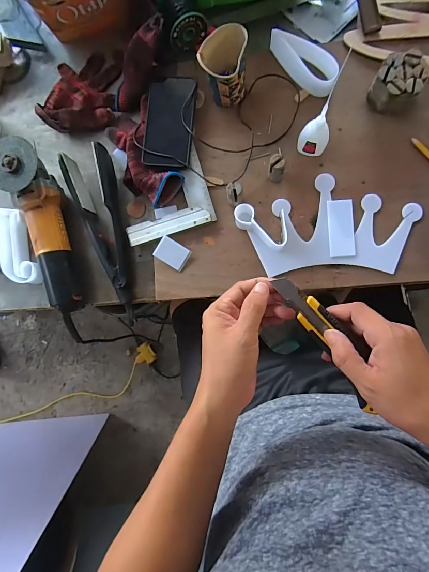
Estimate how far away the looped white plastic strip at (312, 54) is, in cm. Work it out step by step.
Endpoints: (270, 39), (336, 79)
Real size: about 12.5 cm
Size in the image = sqrt((336 - 270)^2 + (79 - 39)^2) = 77 px
Focal length: about 320 px
Depth = focal length * real size / size in the image = 320 * 12.5 / 77 = 51.9 cm
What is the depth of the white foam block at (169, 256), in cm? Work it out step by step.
Endpoints: (157, 244), (186, 262)
Real size: about 5.7 cm
Size in the image = sqrt((186 - 157)^2 + (262 - 244)^2) = 34 px
Depth = focal length * real size / size in the image = 320 * 5.7 / 34 = 53.6 cm
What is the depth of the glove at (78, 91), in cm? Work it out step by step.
Endpoints: (34, 107), (114, 107)
Real size: about 14.7 cm
Size in the image = 114 - 34 = 80 px
Depth = focal length * real size / size in the image = 320 * 14.7 / 80 = 58.8 cm
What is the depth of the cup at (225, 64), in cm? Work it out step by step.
Endpoints: (228, 23), (223, 107)
Real size: about 13.4 cm
Size in the image = sqrt((228 - 223)^2 + (107 - 23)^2) = 84 px
Depth = focal length * real size / size in the image = 320 * 13.4 / 84 = 51.0 cm
